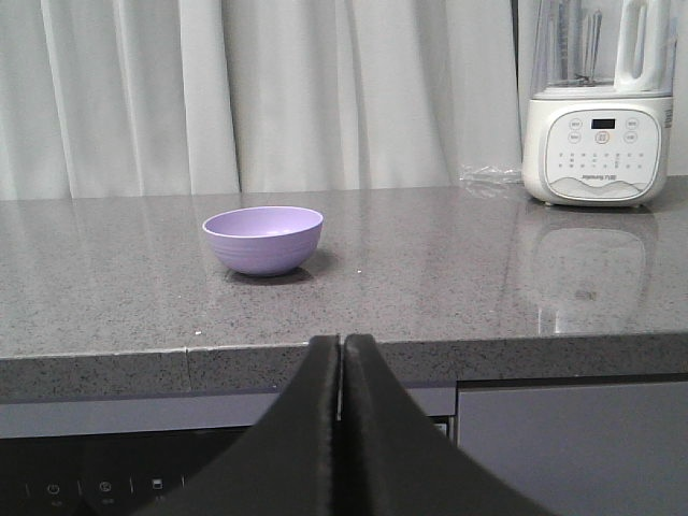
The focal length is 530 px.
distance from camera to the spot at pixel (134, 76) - 38.1 inches.
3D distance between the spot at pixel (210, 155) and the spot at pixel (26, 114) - 13.4 inches.
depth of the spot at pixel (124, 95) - 39.3 inches.
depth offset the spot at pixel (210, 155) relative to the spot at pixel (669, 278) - 18.6 inches.
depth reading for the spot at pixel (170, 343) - 17.3 inches.
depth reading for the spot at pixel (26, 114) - 39.0 inches.
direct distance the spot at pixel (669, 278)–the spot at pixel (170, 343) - 19.0 inches.
